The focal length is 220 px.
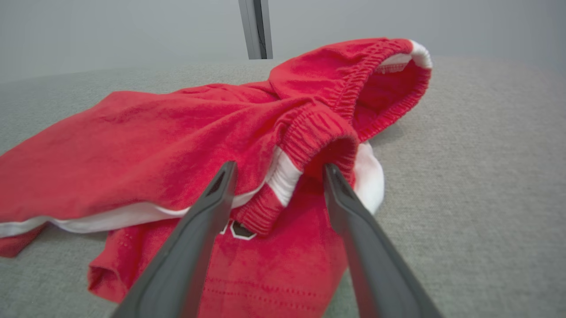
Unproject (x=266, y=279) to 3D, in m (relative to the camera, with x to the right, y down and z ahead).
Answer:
(-0.007, 0.055, 0.096)

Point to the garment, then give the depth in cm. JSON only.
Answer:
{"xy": [155, 145], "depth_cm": 13.1}

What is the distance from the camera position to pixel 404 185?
0.14 m

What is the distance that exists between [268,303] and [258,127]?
0.08 meters

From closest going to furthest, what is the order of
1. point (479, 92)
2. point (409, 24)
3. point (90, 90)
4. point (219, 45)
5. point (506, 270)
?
point (506, 270) → point (479, 92) → point (90, 90) → point (409, 24) → point (219, 45)

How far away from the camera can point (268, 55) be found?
24.16 inches

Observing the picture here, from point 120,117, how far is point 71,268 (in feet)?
0.31

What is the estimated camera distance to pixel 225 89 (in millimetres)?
170

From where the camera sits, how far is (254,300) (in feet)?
0.30

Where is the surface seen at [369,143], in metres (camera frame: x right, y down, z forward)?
(0.065, -0.010, 0.164)

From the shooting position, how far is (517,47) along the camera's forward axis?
51.8 centimetres

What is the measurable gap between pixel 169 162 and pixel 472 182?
0.596 feet

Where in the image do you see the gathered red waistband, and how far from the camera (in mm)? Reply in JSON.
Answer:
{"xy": [318, 136], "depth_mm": 91}

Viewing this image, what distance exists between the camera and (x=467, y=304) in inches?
3.61

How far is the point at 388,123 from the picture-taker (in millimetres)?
150

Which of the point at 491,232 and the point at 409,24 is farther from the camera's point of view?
the point at 409,24

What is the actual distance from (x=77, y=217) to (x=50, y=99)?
304 mm

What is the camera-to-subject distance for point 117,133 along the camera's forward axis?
0.14m

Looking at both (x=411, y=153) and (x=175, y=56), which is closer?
(x=411, y=153)
